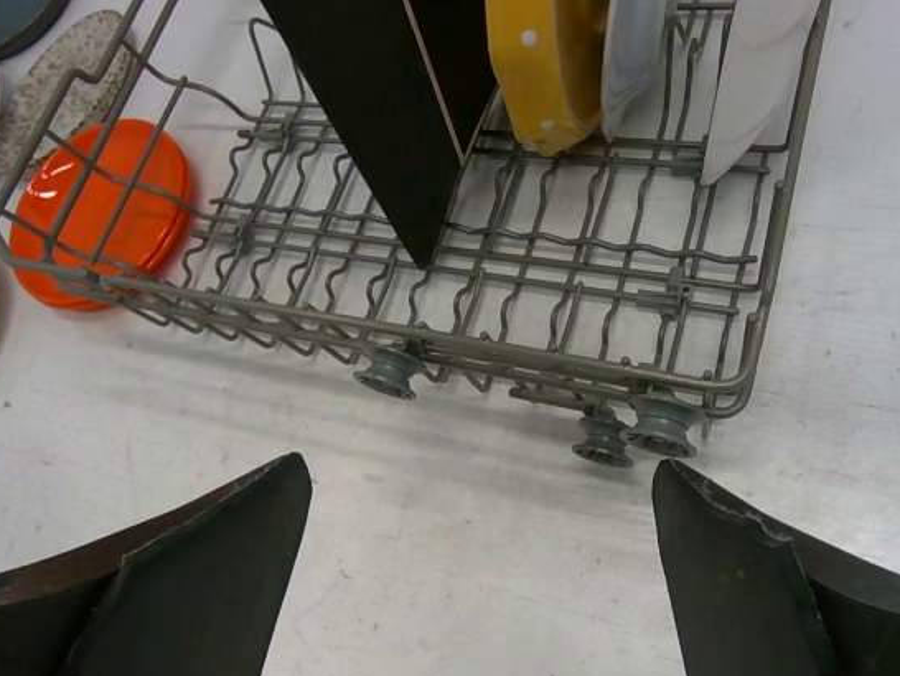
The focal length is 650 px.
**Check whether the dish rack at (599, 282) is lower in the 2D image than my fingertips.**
no

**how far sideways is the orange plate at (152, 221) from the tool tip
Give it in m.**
left 0.239 meters

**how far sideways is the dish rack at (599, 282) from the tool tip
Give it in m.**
right 0.056 meters

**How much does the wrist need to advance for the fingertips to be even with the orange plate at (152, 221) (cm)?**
around 29.1 centimeters

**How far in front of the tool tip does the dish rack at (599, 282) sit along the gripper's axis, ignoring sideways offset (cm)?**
around 19.7 centimeters

